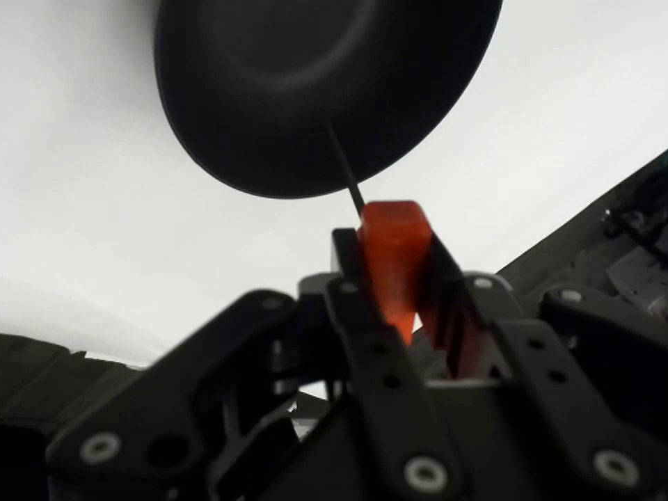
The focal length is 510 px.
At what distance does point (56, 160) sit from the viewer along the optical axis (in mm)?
305

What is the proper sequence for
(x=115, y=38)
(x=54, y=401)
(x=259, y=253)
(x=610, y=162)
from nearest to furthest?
(x=115, y=38) < (x=259, y=253) < (x=610, y=162) < (x=54, y=401)

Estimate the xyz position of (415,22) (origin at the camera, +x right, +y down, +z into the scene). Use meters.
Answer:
(0.046, -0.130, 0.293)

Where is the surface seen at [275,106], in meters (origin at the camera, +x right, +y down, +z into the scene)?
(-0.036, -0.087, 0.306)

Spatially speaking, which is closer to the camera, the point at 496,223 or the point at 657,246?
the point at 496,223

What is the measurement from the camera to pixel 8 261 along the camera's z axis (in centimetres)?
33.6

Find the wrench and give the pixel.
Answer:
(398, 229)

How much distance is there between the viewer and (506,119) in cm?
41.2

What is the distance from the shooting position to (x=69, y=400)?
187.5 cm

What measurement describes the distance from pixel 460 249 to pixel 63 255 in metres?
0.35

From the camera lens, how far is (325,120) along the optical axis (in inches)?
12.41

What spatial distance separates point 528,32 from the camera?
0.36 meters

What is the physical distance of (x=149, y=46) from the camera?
11.25 inches

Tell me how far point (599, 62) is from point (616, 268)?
207.7 cm

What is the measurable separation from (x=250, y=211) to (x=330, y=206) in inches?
2.64

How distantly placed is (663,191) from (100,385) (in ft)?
7.56

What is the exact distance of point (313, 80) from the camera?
1.020 ft

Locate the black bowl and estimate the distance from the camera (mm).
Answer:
(280,104), 308 mm

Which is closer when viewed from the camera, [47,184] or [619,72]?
[47,184]
